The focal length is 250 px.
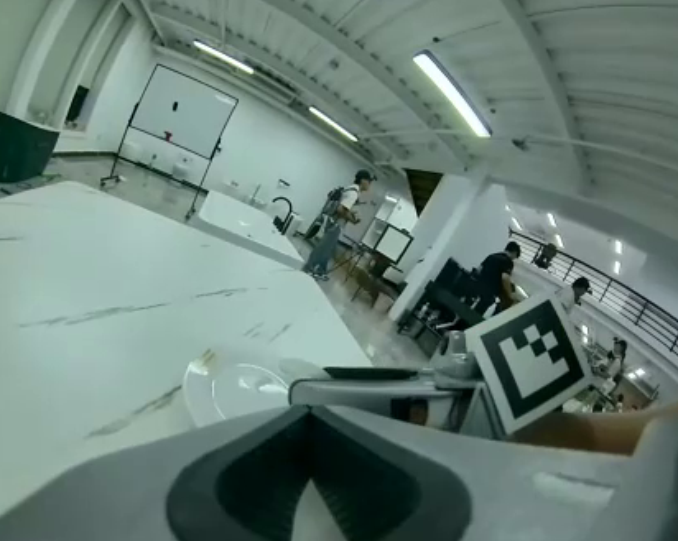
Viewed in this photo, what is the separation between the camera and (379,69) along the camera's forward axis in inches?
105.63

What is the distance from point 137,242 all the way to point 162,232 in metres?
0.10

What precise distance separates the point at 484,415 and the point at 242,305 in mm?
365

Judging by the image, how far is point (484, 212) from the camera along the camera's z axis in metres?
3.90

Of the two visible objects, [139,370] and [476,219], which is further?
[476,219]

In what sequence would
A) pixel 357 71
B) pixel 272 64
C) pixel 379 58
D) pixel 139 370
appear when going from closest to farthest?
1. pixel 139 370
2. pixel 379 58
3. pixel 357 71
4. pixel 272 64

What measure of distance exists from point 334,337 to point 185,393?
0.32 metres

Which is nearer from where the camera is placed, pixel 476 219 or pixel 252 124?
pixel 476 219

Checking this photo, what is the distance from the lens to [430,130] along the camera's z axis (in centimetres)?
326.7

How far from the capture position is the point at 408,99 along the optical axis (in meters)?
2.97

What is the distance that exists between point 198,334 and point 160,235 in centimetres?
29.6

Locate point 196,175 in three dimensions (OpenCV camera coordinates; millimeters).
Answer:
(-2886, -2020, 4442)

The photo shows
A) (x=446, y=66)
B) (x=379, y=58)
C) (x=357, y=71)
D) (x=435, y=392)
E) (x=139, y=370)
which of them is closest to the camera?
(x=435, y=392)

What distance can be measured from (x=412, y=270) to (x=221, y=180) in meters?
4.14

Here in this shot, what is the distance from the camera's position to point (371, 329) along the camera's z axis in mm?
2947

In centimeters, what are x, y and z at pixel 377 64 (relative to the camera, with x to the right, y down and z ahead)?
(55.0, -258.6, 264.5)

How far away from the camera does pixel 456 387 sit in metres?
0.13

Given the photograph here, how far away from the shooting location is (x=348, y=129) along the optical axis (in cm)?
476.3

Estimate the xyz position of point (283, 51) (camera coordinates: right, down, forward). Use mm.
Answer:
(-782, -3573, 3223)

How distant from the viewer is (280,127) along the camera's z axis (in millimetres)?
4688

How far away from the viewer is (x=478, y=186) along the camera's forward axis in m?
3.54

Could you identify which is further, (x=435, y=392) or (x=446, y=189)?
(x=446, y=189)

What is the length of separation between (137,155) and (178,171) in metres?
0.89
